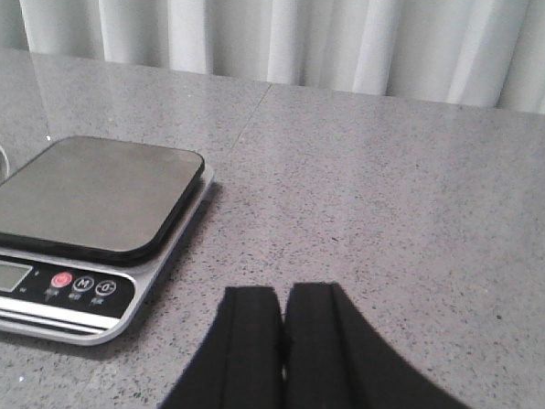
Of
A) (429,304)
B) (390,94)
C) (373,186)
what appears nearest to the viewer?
(429,304)

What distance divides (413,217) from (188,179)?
19.9cm

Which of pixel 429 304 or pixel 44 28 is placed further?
pixel 44 28

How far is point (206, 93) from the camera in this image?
0.619m

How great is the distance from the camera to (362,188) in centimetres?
43.5

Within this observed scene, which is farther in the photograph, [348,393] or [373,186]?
[373,186]

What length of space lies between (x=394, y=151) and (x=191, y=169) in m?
0.245

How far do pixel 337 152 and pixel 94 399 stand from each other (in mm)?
344

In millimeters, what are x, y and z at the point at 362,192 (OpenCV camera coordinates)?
(86, -11, 430)

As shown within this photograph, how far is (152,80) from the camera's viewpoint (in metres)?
0.650

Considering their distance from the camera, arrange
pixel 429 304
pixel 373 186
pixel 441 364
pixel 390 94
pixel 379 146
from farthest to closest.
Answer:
pixel 390 94 > pixel 379 146 > pixel 373 186 > pixel 429 304 > pixel 441 364

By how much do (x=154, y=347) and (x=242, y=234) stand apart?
121 mm

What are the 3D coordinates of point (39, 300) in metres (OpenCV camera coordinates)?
(-0.137, 0.057, 0.269)

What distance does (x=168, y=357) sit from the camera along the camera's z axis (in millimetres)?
267

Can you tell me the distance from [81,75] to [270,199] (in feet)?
1.323

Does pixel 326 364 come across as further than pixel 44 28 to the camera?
No

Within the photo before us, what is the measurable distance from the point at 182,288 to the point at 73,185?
4.77 inches

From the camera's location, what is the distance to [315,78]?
0.676 metres

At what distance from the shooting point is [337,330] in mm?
92

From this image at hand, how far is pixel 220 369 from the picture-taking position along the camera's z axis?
0.258 feet

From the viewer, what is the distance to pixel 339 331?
0.298 feet

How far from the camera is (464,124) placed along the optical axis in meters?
0.580

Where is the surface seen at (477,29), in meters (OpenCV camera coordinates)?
(0.272, -0.232, 0.599)
